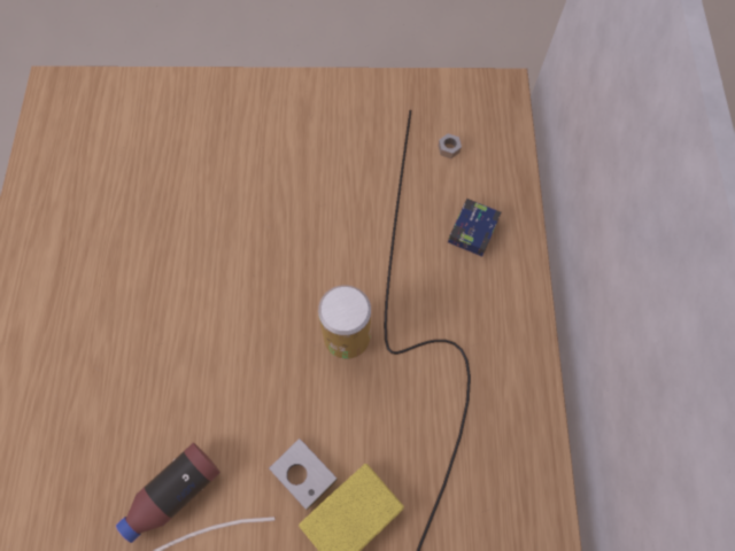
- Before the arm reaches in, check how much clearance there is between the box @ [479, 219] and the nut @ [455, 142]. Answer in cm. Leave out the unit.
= 9
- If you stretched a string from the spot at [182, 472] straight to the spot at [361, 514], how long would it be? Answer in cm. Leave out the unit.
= 23
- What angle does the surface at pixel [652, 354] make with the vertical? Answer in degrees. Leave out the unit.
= 0
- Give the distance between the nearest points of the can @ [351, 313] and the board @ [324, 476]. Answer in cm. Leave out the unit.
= 12
